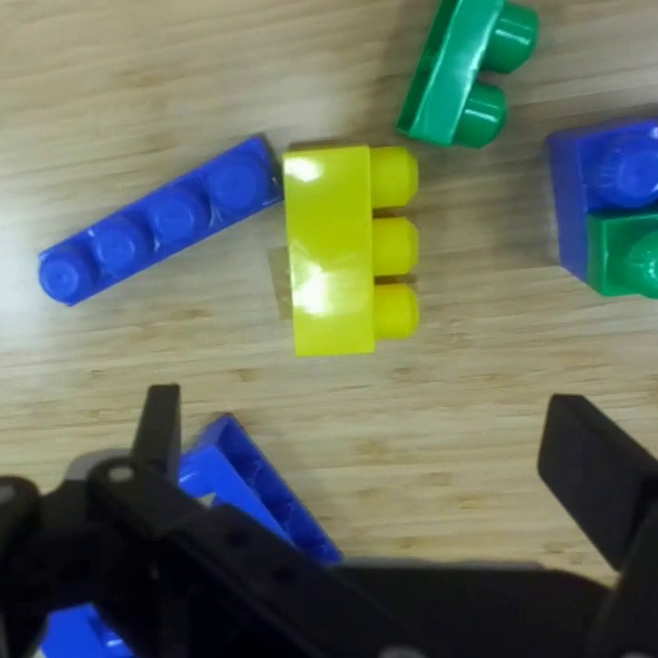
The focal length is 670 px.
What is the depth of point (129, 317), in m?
0.364
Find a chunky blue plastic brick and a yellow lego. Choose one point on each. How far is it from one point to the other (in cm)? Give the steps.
Chunky blue plastic brick: at (228, 188), depth ~ 29.6 cm
Yellow lego: at (344, 181), depth ~ 29.4 cm
Gap across the image ~ 5.1 cm
Depth gap = 29.6 - 29.4 = 0.2 cm
Straight-line distance = sqrt(gap across the image**2 + depth gap**2) = sqrt(5.1**2 + 0.2**2) = 5.1 cm
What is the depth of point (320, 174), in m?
0.294
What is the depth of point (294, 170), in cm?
29.4
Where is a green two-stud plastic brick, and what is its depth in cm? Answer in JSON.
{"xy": [483, 33], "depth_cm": 26.5}
